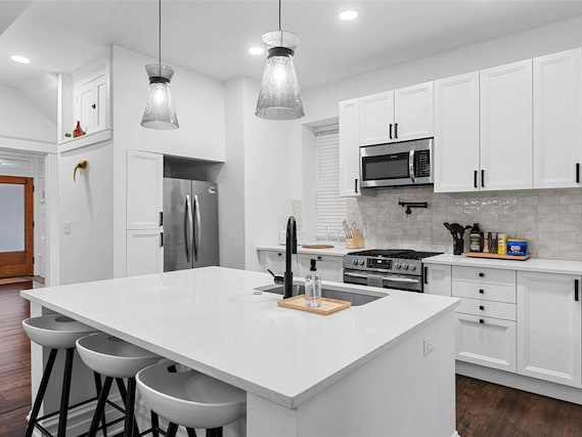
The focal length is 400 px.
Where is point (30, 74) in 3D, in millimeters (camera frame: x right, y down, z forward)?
(-2883, -1595, 4460)

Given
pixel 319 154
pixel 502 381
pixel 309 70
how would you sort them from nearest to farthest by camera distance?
pixel 502 381 → pixel 309 70 → pixel 319 154

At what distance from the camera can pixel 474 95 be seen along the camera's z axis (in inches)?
128

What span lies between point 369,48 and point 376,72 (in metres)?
0.57

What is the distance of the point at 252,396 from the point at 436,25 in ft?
10.7

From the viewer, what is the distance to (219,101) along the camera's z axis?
15.2 ft

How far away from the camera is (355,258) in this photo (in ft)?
12.0

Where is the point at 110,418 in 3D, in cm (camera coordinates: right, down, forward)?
(-107, 118, 239)

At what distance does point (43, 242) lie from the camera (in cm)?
786

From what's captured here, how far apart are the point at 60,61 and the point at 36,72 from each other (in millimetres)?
558

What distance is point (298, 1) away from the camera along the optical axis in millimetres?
2921

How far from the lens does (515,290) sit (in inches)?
111

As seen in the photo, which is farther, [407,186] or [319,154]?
[319,154]

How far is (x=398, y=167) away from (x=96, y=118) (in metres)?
2.95

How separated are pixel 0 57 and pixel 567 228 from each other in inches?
212

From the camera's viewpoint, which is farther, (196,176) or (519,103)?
(196,176)

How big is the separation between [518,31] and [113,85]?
11.7ft

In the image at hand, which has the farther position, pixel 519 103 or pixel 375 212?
pixel 375 212

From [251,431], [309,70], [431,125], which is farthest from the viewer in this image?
[309,70]

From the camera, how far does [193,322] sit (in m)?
1.52

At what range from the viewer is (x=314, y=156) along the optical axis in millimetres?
5033

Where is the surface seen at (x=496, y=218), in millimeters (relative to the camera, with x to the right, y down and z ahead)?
(1798, 0, 3500)

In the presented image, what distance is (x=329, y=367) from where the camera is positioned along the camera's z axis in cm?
107
